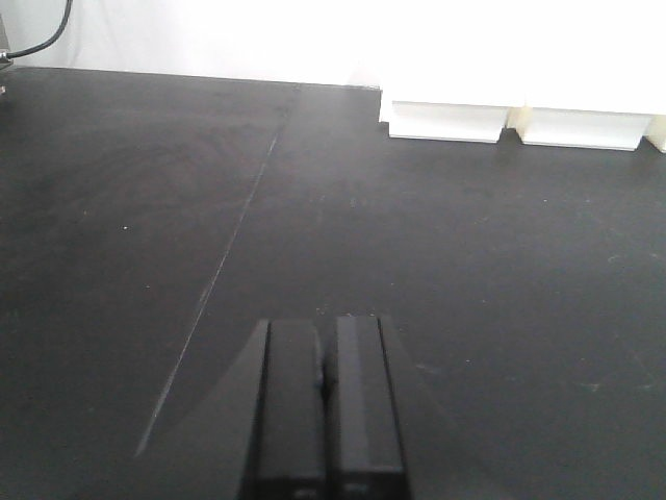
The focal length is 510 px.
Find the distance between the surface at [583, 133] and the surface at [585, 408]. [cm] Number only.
39.0
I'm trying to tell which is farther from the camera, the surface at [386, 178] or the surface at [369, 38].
surface at [369, 38]
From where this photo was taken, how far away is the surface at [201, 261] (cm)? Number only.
39.1
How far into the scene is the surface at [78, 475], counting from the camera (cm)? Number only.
24.2
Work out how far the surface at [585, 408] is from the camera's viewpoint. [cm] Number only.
28.8
